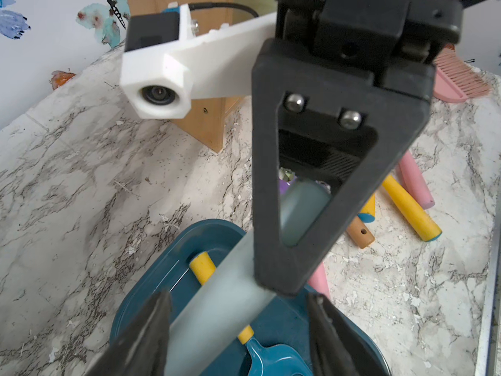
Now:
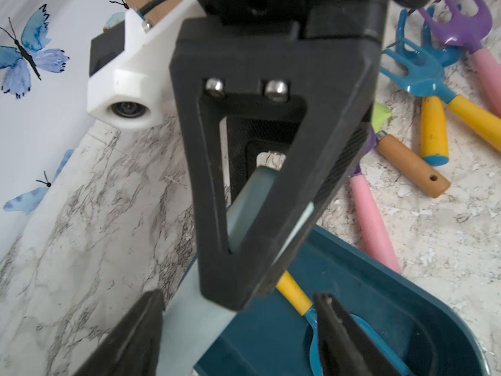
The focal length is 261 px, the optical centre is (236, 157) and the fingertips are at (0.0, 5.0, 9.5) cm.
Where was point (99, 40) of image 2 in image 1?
[142, 21]
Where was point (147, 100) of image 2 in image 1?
[184, 92]
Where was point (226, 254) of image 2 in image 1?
[283, 246]
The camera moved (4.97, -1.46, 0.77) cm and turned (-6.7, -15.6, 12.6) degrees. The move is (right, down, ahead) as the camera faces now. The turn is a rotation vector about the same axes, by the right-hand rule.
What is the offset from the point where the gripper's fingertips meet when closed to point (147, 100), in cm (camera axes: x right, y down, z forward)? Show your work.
In image 1: (184, 92)
Lens distortion: small
With the camera's turn undone = (184, 92) rotated by (6.7, 15.6, -12.6) degrees = (238, 66)
Parallax in x = 238 - 147 = 91 px
Pixels from centre = 238 - 236 = 2 px
Depth = (focal length * move right - pixels from centre * move ahead) / parallax = (261 * 4.97 - 2 * 0.77) / 91 = (1297.17 - 1.54) / 91 = 1295.63 / 91 = 14.2 cm
Right of the camera: about -4.9 cm
Down from the camera: about -2.9 cm
Offset = (right, down, depth) - fingertips = (-4.9, -2.9, 14.2) - (0.0, 5.0, 9.5) = (-4.9, -7.9, 4.7) cm
Would closing now pinch that exact spot? no
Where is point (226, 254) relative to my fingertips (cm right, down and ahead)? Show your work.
In image 1: (283, 246)
Lens distortion: small
With the camera's turn undone = (283, 246) rotated by (6.7, 15.6, -12.6) degrees = (376, 199)
Parallax in x = 376 - 226 = 150 px
Pixels from centre = 376 - 236 = 140 px
Depth = (focal length * move right - pixels from centre * move ahead) / parallax = (261 * 4.97 - 140 * 0.77) / 150 = (1297.17 - 107.8) / 150 = 1189.37 / 150 = 7.9 cm
Right of the camera = (x - centre x) * depth / focal length = (226 - 236) * 7.9 / 261 = -0.3 cm
Down from the camera = (y - centre y) * depth / focal length = (254 - 157) * 7.9 / 261 = 2.9 cm
Offset = (right, down, depth) - fingertips = (-0.3, 2.9, 7.9) - (0.0, 5.0, 9.5) = (-0.3, -2.1, -1.6) cm
Would closing now pinch that exact spot? no
